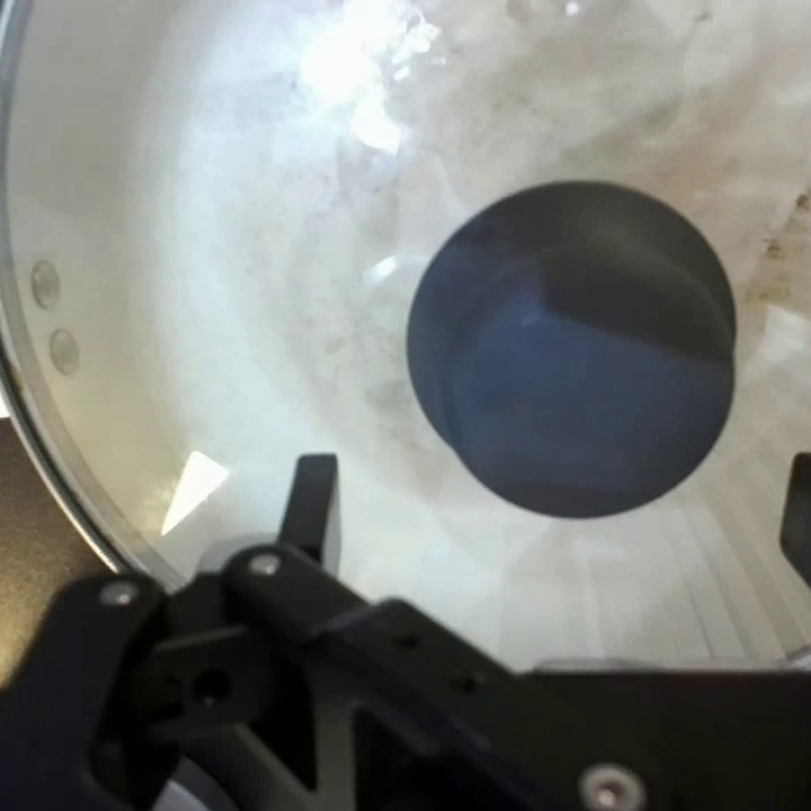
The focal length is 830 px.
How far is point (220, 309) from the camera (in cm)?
26.2
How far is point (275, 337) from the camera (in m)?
0.268
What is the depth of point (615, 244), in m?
0.144
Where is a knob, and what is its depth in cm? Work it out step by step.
Position in the image: (576, 342)
Edge pixels: (571, 181), (571, 517)
Span in the image = 517 - 181 = 336 px
Physical span ~ 6.3 cm
Distance from the camera = focal length * physical span / span in the image = 830 * 6.3 / 336 = 15.6 cm
